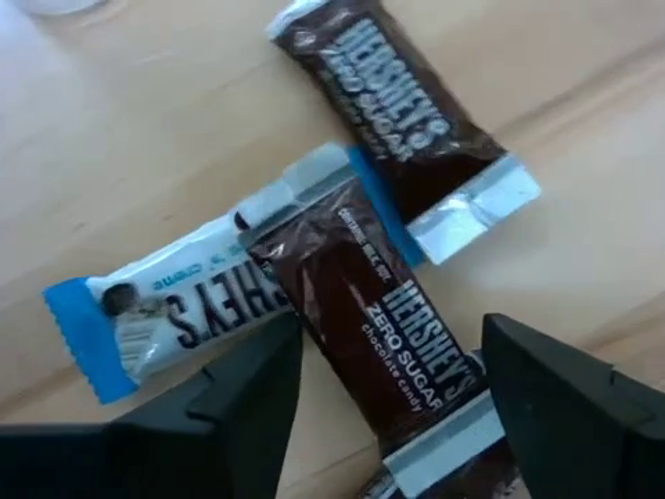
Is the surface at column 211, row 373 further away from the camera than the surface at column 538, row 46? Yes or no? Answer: No.
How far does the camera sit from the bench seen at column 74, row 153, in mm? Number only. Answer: 126
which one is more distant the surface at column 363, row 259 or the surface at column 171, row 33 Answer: surface at column 171, row 33
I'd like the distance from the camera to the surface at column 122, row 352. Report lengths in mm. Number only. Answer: 112
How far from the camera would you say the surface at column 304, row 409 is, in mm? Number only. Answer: 117
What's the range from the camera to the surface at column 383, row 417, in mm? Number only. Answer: 98
